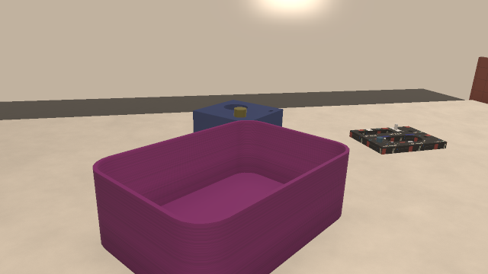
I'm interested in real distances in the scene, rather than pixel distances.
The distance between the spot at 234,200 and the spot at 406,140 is 0.432 m.
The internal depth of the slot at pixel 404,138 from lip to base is 0.011 m.
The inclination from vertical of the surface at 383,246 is 90°.
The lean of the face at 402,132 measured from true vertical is 89°.
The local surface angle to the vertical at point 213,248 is 0°.
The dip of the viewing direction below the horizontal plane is 19°.
